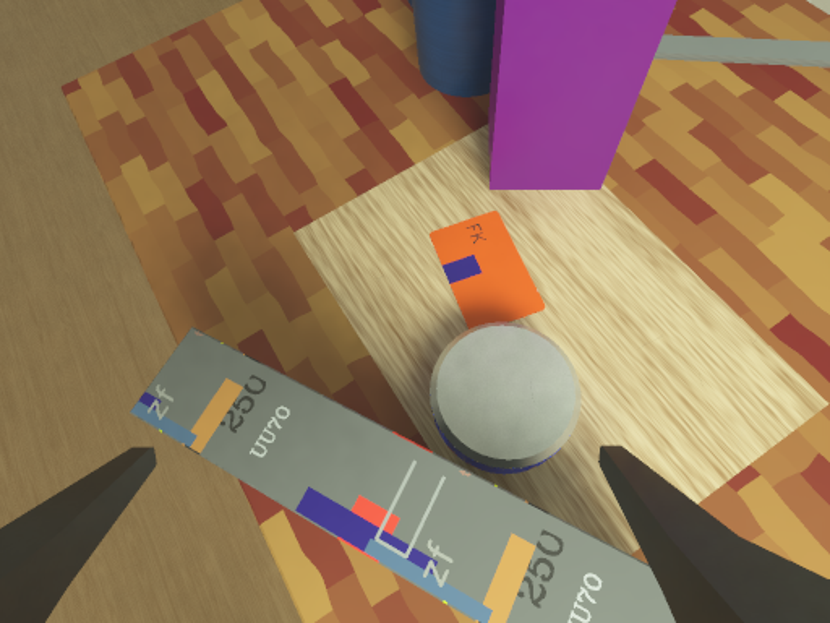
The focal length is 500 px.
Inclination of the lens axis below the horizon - 65 degrees
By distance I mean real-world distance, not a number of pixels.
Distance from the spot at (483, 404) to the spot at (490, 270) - 0.11 m
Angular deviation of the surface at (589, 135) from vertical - 0 degrees
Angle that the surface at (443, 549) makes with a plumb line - 90 degrees
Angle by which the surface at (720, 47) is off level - 2 degrees
